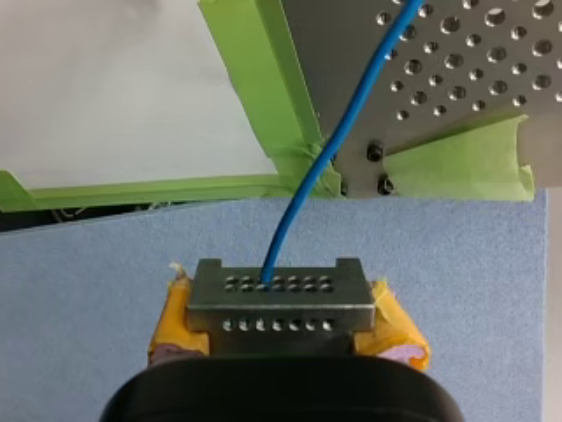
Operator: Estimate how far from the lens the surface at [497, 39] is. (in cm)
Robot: 26.5
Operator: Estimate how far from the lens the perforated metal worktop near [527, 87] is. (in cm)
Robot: 28.1
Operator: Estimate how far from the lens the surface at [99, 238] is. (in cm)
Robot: 46.2
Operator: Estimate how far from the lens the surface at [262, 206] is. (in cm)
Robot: 41.8
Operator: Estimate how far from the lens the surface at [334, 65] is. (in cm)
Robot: 29.7
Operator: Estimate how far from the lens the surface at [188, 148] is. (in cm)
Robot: 38.0
